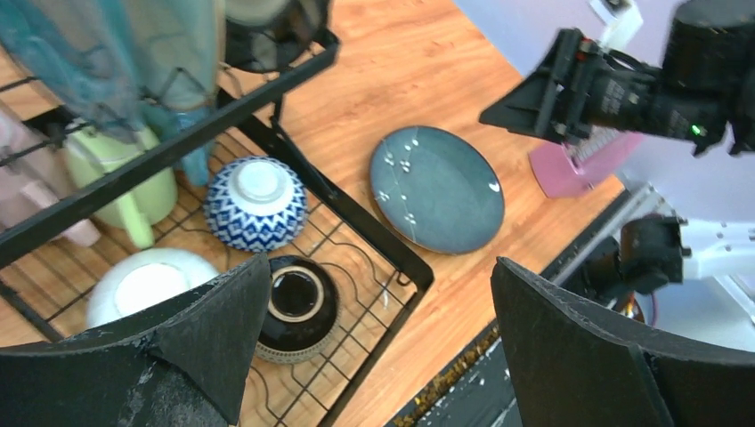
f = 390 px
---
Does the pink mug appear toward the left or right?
Left
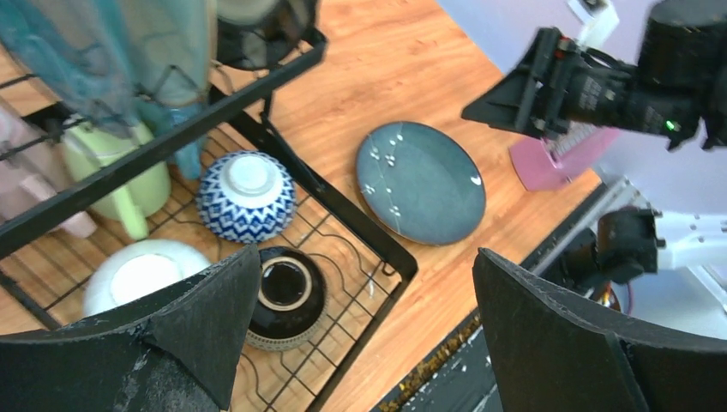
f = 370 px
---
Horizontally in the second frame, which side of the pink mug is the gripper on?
Right
